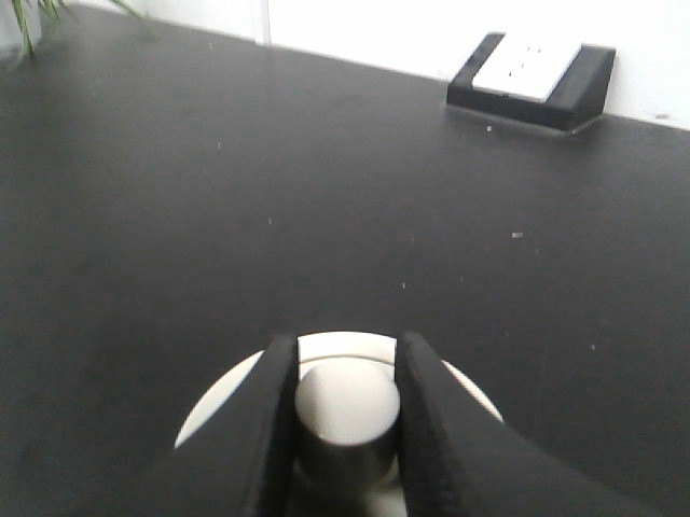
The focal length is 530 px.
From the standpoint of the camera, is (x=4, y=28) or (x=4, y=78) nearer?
(x=4, y=78)

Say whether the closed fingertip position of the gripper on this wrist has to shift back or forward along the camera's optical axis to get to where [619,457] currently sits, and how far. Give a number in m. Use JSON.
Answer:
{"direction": "forward", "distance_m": 0.098}

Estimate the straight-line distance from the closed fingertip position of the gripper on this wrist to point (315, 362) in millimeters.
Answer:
26

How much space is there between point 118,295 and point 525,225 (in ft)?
0.900

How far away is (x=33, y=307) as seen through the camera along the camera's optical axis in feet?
1.006

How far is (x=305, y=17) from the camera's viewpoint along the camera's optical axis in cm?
84.2

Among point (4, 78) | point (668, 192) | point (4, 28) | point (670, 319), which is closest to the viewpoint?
point (670, 319)

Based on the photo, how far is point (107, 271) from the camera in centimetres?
33.7

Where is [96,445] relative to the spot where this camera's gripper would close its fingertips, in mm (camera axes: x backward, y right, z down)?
(-106, -105, 56)

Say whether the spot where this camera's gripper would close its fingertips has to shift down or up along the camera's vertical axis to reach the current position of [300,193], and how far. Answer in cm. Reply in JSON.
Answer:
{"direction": "up", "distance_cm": 6.9}

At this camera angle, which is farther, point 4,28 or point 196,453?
point 4,28

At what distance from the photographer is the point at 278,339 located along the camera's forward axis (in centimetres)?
10.9

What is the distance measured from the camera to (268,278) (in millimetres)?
328

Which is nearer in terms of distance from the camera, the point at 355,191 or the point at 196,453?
the point at 196,453

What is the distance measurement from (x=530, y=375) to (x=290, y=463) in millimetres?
184

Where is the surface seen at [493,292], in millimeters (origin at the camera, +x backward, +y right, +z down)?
(-314, 87, 30)

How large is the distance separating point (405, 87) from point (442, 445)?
2.129ft

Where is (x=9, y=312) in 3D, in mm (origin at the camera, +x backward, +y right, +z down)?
(-302, -190, 40)

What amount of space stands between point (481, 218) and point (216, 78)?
1.606 ft

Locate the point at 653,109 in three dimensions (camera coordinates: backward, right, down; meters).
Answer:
(-0.553, 0.319, -0.137)

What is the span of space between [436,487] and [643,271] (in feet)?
0.997

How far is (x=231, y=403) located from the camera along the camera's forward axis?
0.086 metres

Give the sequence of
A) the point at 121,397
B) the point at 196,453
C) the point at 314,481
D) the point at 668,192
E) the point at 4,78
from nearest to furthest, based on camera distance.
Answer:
the point at 196,453 < the point at 314,481 < the point at 121,397 < the point at 668,192 < the point at 4,78

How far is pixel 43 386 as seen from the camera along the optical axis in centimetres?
25.5

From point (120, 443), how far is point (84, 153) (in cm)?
35.9

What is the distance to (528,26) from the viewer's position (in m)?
0.608

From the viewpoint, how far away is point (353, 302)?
30.7 centimetres
